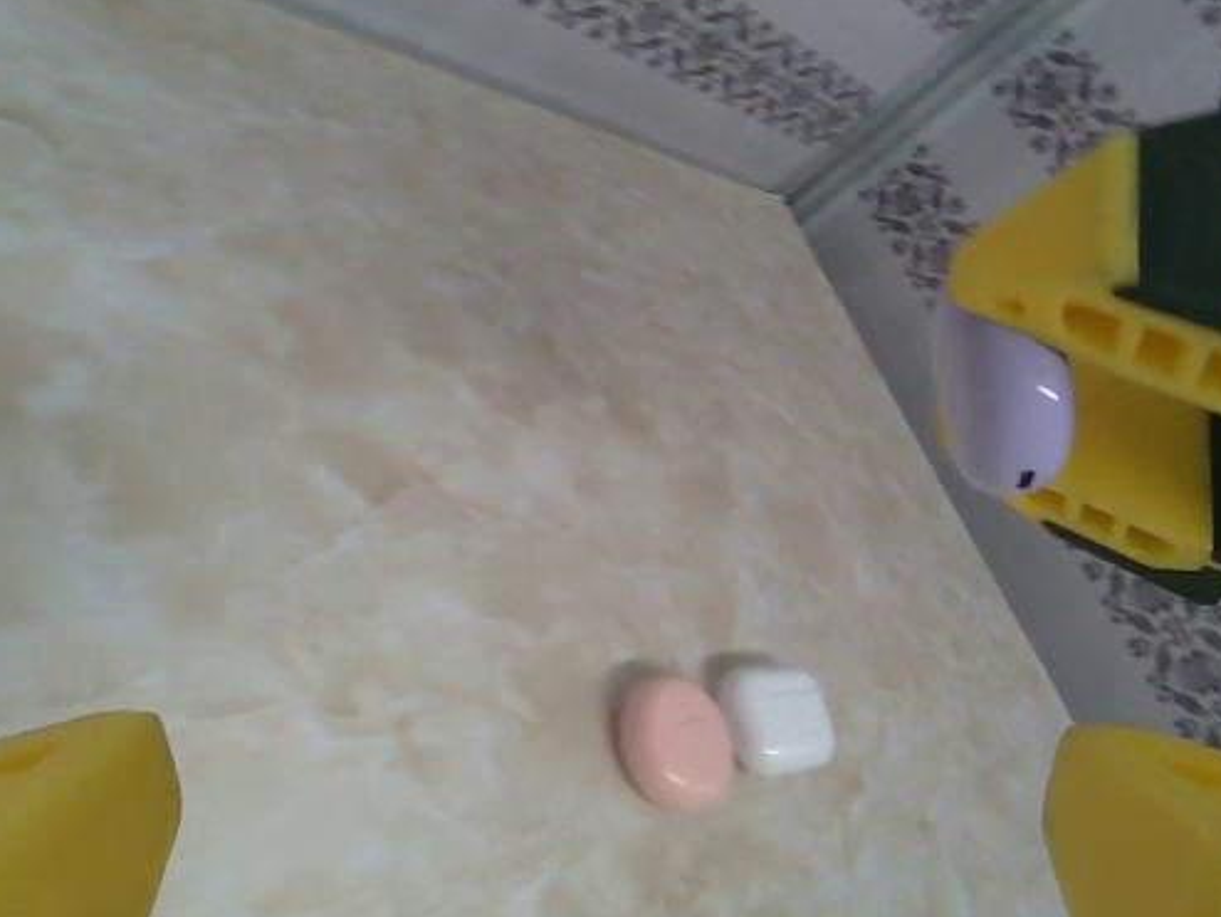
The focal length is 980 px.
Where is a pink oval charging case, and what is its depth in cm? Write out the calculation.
Pixel: (673, 732)
Endpoints: (658, 679), (690, 808)
Span in the image = sqrt((690 - 658)**2 + (808 - 679)**2) = 133 px
Actual span ~ 4.6 cm
Distance from the camera = focal length * actual span / span in the image = 980 * 4.6 / 133 = 33.9 cm
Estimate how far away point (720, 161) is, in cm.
78.7
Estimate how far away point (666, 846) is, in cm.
34.4
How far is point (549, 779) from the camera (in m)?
0.326
